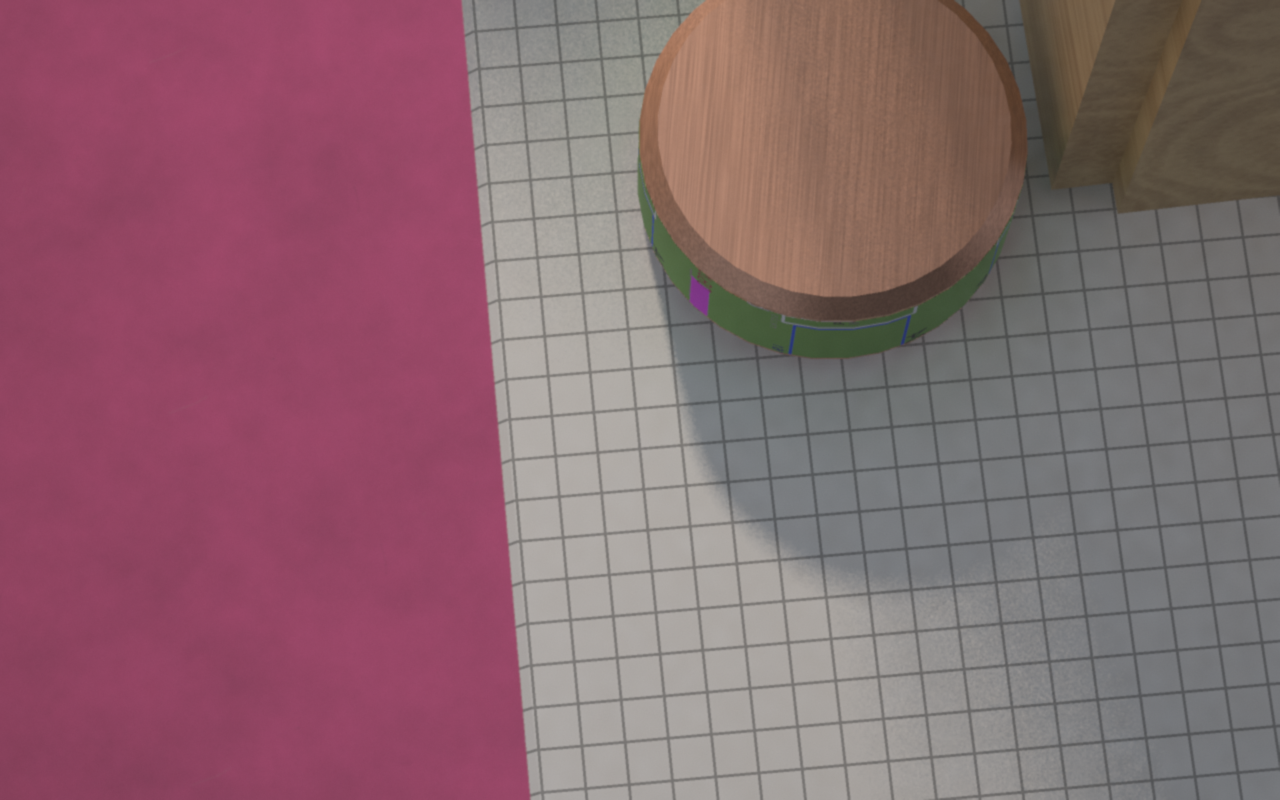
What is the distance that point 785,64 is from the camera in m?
0.80

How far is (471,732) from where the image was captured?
1691mm

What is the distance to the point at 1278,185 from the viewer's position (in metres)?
0.82

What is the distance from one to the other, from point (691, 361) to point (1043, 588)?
93mm

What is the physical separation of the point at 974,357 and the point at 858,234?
4.8cm

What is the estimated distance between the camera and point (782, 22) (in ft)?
2.63

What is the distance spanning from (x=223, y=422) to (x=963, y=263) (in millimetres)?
985

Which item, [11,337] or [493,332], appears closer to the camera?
[493,332]

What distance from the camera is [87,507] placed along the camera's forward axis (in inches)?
67.78

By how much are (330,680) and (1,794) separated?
159 millimetres

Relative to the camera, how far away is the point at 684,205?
0.79 m

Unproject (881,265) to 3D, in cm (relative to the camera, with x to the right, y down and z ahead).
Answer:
(5.2, -2.9, 78.5)

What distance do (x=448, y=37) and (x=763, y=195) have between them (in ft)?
3.36

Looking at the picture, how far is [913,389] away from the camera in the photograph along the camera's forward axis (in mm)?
813

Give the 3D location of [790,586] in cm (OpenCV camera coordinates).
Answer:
(3.3, 4.1, 79.9)

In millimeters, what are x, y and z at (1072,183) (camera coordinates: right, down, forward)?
(97, -49, 822)

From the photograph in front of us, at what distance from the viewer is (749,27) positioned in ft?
2.63

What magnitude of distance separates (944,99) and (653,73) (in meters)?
0.06

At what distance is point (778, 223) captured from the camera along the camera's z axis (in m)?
0.79
